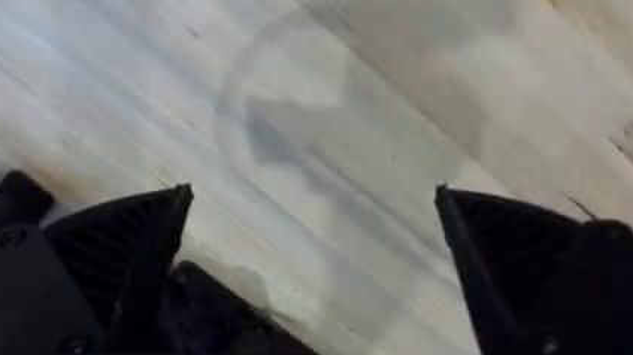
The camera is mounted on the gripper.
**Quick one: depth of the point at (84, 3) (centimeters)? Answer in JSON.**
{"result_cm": 43.9}

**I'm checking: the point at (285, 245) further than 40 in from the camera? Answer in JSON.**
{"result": false}

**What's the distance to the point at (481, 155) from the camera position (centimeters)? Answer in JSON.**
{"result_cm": 48.8}

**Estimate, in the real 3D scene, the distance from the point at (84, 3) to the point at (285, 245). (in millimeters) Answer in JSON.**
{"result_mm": 272}

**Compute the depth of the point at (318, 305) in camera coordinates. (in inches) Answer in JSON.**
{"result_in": 21.1}

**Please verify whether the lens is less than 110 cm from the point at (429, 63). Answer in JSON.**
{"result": true}

